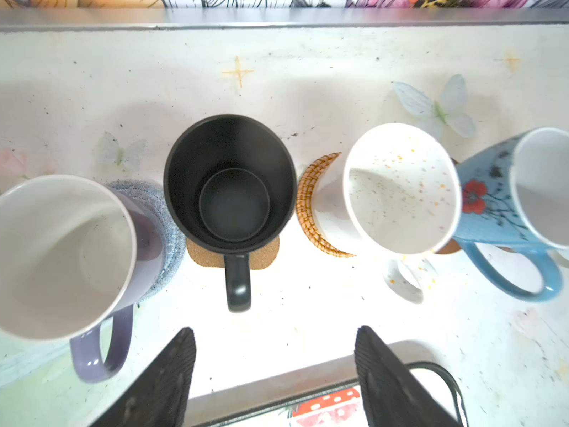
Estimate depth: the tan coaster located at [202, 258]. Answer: 23.0 cm
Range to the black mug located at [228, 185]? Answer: 23.5 cm
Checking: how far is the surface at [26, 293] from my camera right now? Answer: 14.4 cm
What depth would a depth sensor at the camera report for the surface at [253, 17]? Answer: 28.6 cm
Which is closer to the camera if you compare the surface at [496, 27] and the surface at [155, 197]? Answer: the surface at [155, 197]
